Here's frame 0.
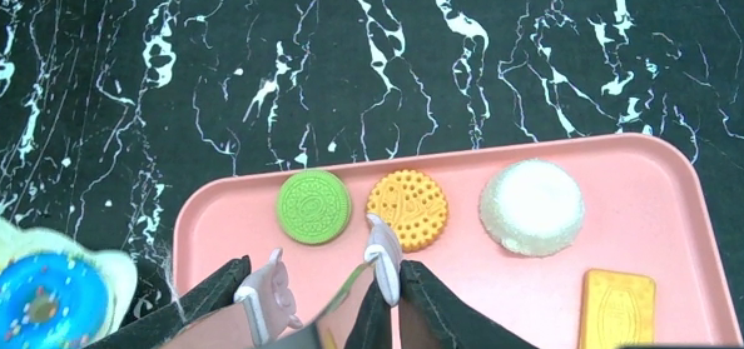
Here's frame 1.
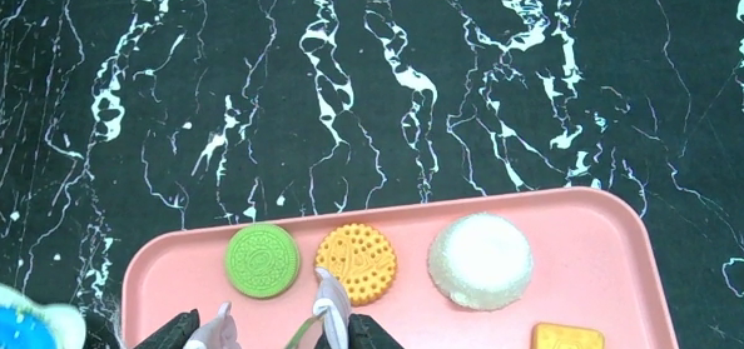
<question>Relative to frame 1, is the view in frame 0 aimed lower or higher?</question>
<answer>lower</answer>
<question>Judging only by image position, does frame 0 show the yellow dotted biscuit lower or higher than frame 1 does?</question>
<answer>higher</answer>
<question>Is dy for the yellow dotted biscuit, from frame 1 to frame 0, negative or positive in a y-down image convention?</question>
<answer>negative</answer>
